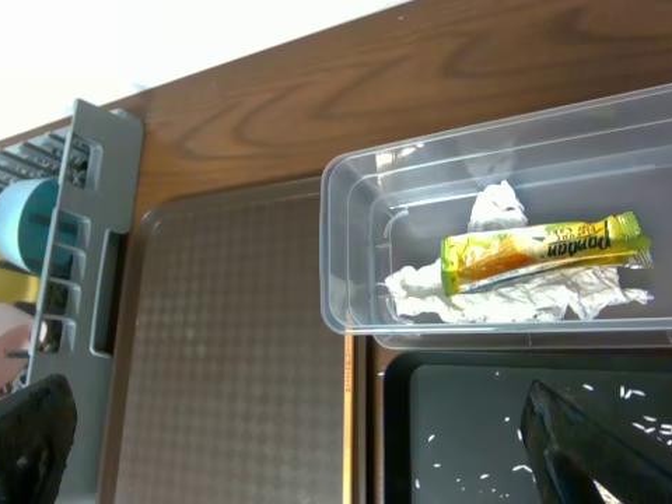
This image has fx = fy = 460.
Q1. left or right for the green-and-yellow wrapper at column 546, row 249
A1. Right, judging by the image.

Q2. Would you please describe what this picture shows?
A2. A wooden surface holds a clear plastic bin with a yellow and green wrapper and crumpled white paper inside, next to a brown tray, a black tray with small white bits in it, and a grey rack holding colourful items, with dark gripper fingers at the lower edges.

Q3. Compute the depth of the green-and-yellow wrapper at column 546, row 249 in camera coordinates. Give it in millimetres.
A3. The green-and-yellow wrapper at column 546, row 249 sits about 319 millimetres away.

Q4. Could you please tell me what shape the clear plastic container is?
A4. Rectangular with rounded corners

